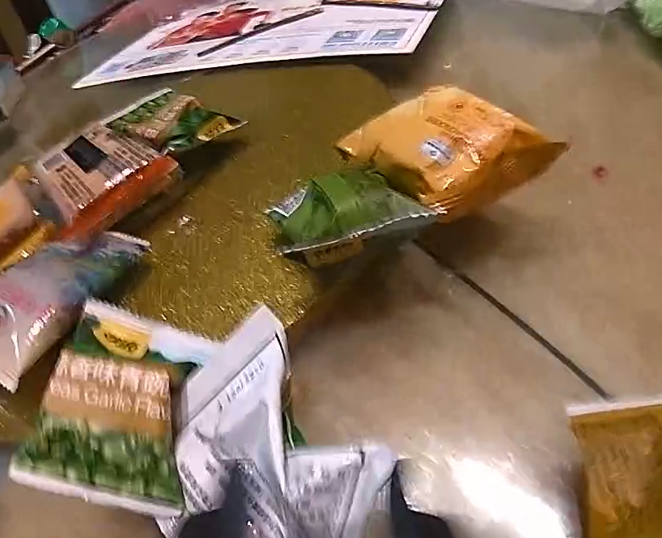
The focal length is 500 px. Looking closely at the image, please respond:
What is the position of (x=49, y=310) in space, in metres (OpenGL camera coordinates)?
(-0.108, -0.013, -0.170)

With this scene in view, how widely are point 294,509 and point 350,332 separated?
0.09 m

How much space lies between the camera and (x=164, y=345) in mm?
144

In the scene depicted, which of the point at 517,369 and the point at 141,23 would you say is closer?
the point at 517,369

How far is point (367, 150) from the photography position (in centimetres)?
19.4

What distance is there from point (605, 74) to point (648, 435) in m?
0.27

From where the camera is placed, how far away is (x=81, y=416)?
0.12 meters

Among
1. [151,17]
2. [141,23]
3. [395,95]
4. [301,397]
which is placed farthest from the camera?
[141,23]

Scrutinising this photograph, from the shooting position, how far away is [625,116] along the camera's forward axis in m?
0.25

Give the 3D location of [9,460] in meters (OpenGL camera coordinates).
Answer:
(-0.144, -0.080, -0.176)

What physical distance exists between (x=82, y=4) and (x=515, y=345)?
1958mm

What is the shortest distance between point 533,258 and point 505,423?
74 millimetres

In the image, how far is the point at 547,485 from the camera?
0.431 ft

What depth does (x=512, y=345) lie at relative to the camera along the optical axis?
6.57 inches

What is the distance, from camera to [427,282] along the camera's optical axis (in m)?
0.19

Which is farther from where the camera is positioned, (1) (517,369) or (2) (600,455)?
(1) (517,369)

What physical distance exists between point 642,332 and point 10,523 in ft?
0.86

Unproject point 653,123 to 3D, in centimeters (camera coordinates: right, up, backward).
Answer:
(18.7, 9.2, -24.0)

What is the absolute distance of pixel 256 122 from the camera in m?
0.27

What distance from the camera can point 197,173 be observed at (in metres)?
0.25

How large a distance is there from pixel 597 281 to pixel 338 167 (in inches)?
4.85

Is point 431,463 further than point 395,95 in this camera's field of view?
No

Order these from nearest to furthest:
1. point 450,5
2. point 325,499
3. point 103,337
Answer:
1. point 325,499
2. point 103,337
3. point 450,5
